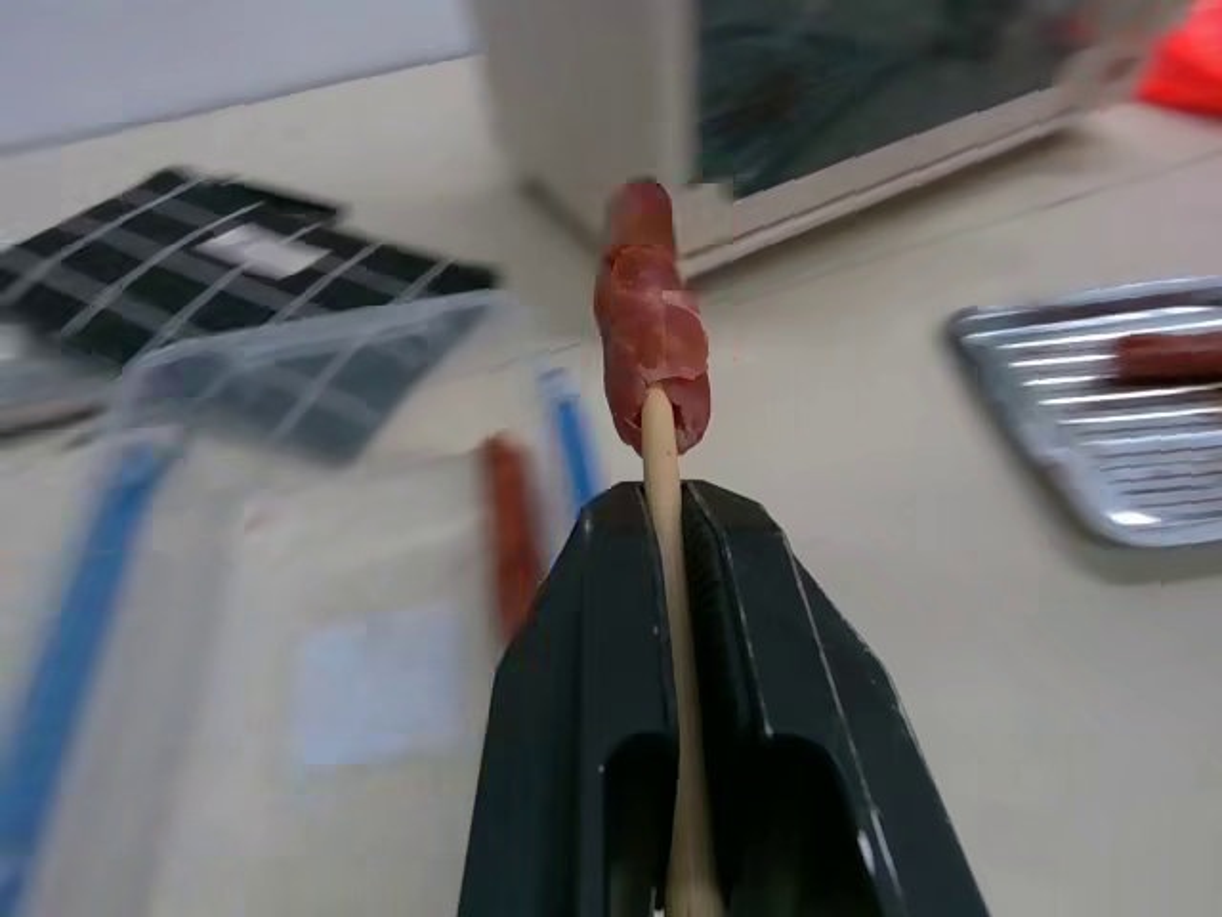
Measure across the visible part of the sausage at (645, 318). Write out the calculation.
Actual span ≈ 1.7 cm
Edges: (598, 325), (698, 311)
Apparent span = √((698 - 598)² + (325 - 311)²) = 101 px
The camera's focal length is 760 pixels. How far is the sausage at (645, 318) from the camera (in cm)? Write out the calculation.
Distance from the camera = focal length · actual span / apparent span = 760 · 1.7 / 101 = 12.8 cm
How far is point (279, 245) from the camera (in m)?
0.40
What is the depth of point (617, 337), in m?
0.12
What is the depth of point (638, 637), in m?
0.06
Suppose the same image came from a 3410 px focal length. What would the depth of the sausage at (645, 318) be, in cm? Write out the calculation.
Distance from the camera = focal length · actual span / apparent span = 3410 · 1.7 / 101 = 57.4 cm
